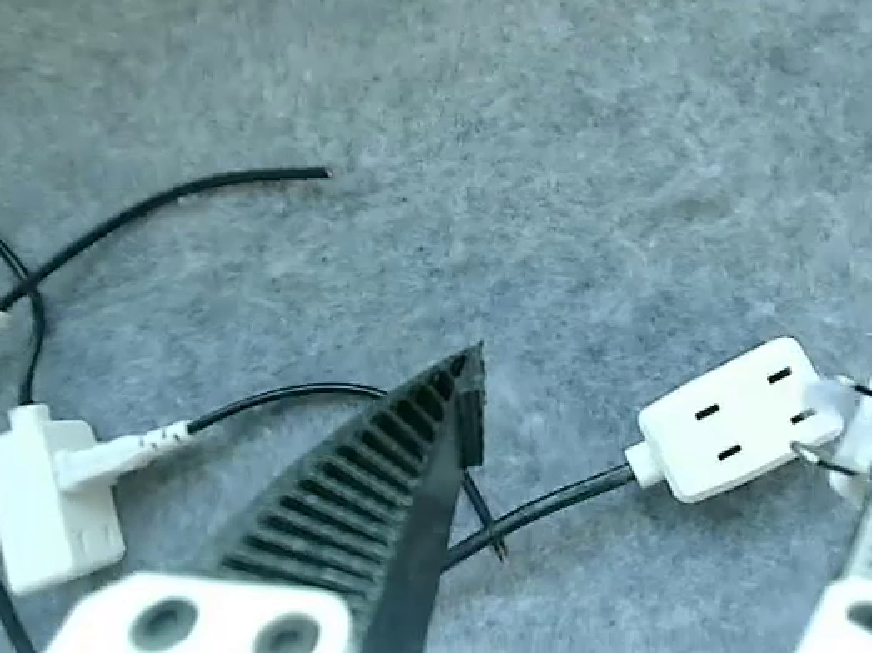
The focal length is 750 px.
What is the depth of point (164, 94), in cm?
28.8
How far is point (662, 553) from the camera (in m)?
0.223
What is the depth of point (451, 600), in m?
0.232
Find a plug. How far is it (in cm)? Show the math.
Location: (726, 428)
Edge pixels: (636, 474), (820, 379)
Apparent size = sqrt((820 - 636)^2 + (474 - 379)^2) = 207 px
Physical size ≈ 5.7 cm
Depth = focal length * physical size / apparent size = 750 * 5.7 / 207 = 20.7 cm
